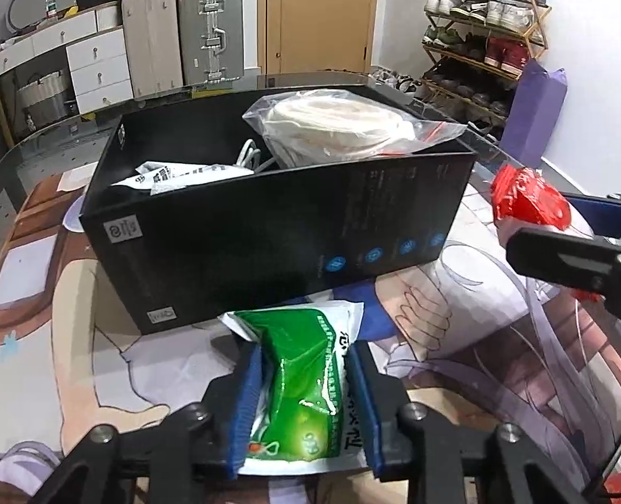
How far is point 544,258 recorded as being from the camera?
0.303 ft

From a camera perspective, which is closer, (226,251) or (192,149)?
(226,251)

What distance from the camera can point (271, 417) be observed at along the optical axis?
95 millimetres

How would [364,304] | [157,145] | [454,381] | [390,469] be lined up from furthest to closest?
[157,145]
[364,304]
[454,381]
[390,469]

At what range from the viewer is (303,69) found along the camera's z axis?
2231 mm

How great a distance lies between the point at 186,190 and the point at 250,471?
9.7cm

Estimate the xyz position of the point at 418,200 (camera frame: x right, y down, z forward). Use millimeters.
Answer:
(52, -25, 148)

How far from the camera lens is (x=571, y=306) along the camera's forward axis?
6.65 inches

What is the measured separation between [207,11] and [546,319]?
1871mm

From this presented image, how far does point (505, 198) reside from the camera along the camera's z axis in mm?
106

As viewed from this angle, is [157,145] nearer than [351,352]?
No

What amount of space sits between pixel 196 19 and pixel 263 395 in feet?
6.100

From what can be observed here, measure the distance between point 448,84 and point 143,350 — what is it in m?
1.828

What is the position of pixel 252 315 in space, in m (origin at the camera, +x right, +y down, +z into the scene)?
(-0.023, 0.025, 0.126)

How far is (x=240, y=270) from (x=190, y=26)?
1807 mm

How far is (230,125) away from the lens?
0.200m

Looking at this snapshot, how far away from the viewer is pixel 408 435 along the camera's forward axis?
69 millimetres

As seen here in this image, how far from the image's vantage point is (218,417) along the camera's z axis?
7.5cm

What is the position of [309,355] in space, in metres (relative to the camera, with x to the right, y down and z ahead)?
(0.000, 0.037, 0.111)

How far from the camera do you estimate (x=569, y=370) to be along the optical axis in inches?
5.25

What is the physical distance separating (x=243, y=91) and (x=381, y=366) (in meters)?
0.183

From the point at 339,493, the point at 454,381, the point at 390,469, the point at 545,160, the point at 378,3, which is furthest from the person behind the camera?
the point at 378,3

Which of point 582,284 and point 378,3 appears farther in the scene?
point 378,3
